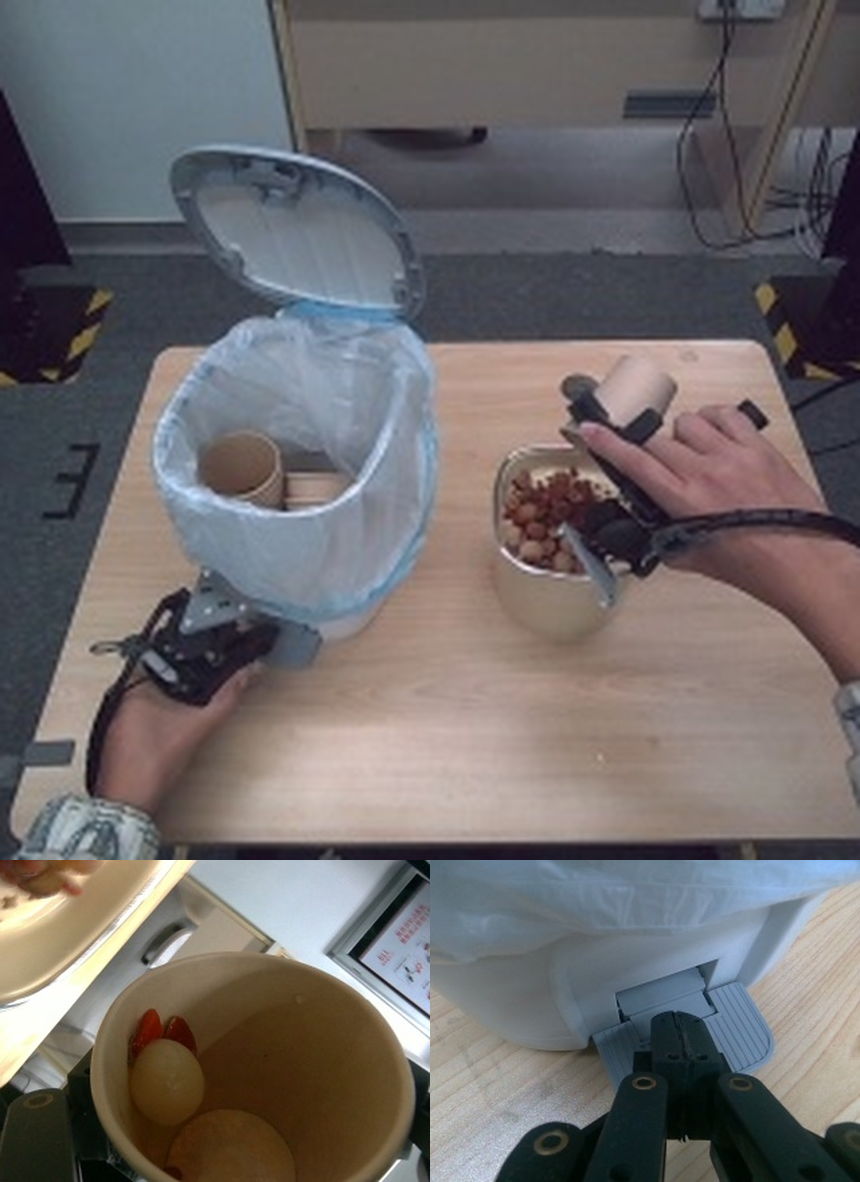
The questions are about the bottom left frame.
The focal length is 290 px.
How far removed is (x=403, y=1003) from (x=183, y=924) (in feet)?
4.654

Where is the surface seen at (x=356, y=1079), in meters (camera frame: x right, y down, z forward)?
(0.042, 0.017, 0.087)

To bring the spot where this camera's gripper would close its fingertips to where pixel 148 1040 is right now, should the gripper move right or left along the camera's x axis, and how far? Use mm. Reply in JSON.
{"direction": "left", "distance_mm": 27}

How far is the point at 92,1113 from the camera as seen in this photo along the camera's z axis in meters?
0.073

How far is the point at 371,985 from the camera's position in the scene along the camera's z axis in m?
1.386

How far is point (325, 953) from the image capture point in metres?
1.408

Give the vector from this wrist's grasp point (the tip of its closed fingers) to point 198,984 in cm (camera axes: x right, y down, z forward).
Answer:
(-1.2, -1.9, -1.0)

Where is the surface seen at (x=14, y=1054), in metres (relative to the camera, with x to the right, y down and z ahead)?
(-0.279, 0.048, 0.398)

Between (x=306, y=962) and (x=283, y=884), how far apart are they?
0.402 metres

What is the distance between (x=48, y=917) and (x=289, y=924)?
1426mm

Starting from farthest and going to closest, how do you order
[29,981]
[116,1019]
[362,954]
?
1. [362,954]
2. [29,981]
3. [116,1019]

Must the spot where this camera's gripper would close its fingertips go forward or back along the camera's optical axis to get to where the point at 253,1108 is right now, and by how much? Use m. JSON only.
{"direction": "forward", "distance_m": 0.042}

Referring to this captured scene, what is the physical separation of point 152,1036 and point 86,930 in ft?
0.265

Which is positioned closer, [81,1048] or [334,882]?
[334,882]

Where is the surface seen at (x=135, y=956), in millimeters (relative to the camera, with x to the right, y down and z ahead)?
(-502, -401, 1823)

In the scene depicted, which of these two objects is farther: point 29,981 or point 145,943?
point 145,943

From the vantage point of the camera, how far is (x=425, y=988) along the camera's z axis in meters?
1.363

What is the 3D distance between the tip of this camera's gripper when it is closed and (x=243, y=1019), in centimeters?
1.3

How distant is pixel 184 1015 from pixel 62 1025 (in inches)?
71.98

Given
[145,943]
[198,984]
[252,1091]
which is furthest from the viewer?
[145,943]

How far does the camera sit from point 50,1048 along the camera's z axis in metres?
1.464

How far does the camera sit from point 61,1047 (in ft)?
5.021

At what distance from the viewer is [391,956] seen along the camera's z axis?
137.8 centimetres

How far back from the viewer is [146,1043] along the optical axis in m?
0.090

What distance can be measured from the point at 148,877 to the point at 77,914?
0.128ft

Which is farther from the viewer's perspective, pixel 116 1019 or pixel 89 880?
pixel 89 880

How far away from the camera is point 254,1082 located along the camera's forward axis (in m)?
0.144
